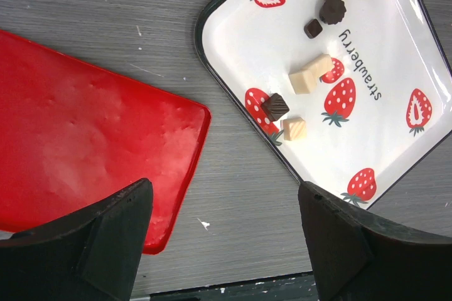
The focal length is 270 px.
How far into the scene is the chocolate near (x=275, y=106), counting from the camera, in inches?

It's roughly 12.8 inches from the lens.

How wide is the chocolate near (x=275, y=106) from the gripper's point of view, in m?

Something like 0.026 metres.

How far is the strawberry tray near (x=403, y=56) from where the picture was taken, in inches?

Depth: 14.5 inches.

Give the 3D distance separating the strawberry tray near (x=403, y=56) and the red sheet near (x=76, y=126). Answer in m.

roughly 0.424 metres

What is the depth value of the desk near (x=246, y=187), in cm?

Estimated at 36.4 centimetres.

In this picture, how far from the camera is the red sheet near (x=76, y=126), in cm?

Close to 29.2 centimetres.

